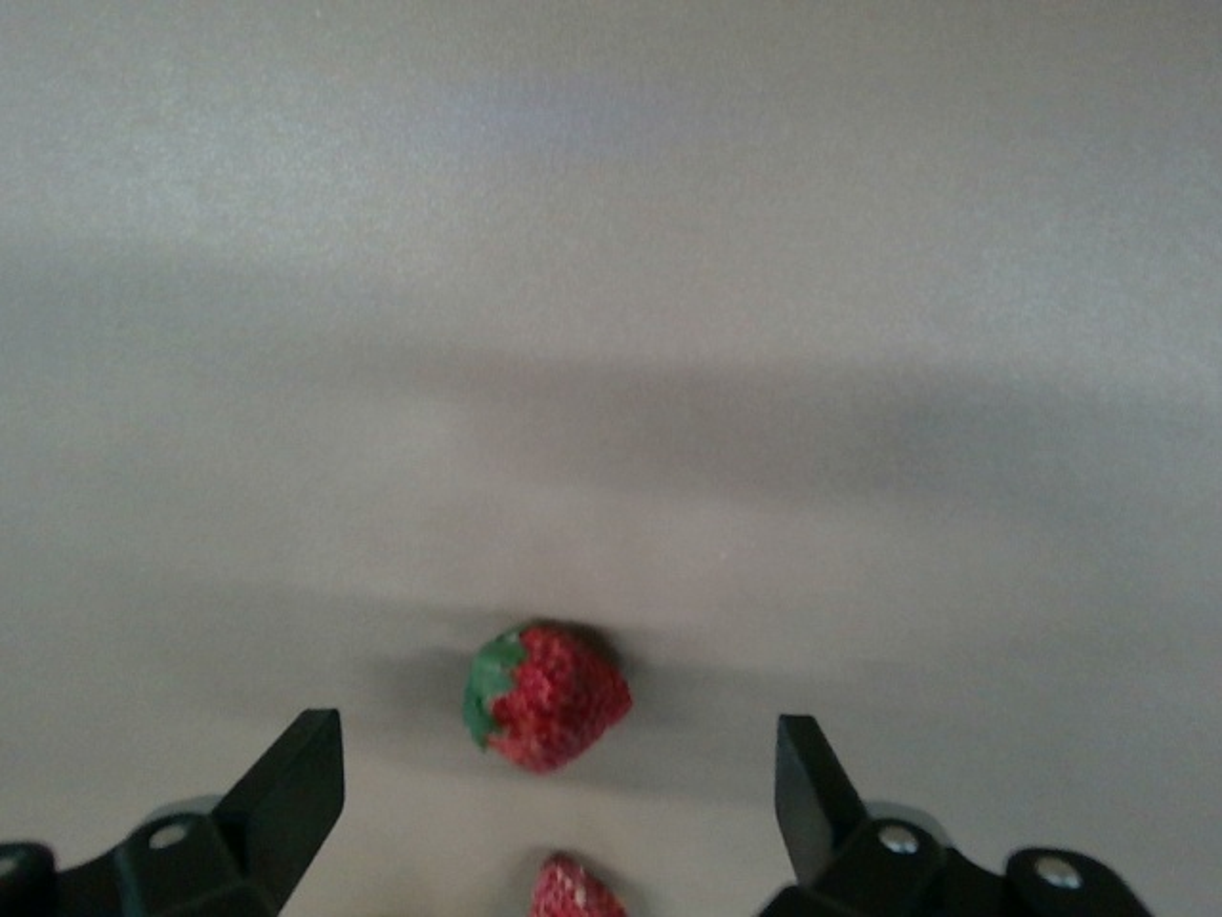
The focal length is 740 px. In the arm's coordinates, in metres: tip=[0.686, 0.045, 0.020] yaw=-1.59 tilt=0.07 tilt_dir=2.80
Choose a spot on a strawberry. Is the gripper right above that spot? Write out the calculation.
Strawberry: pixel (545, 694)
Spot straight below the gripper: (567, 730)
Offset right in the picture: about -0.004 m
Offset up in the picture: about 0.008 m
Picture right, in the arm's axes = (cos(yaw), sin(yaw)) = (cos(-1.59), sin(-1.59)) = (-0.019, -1.000)
Picture up, in the arm's axes = (-sin(yaw), cos(yaw)) = (1.000, -0.019)
Move = offset right * picture right + offset up * picture up = -0.004 * (-0.019, -1.000) + 0.008 * (1.000, -0.019) = (0.008, 0.004) m
Goal = tip + move = (0.686, 0.045) + (0.008, 0.004) = (0.694, 0.049) m
Distance to move = sqrt(0.008^2 + 0.004^2) = 0.009 m
Lined up (within 0.02 m)? 0.009 < 0.02, so yes
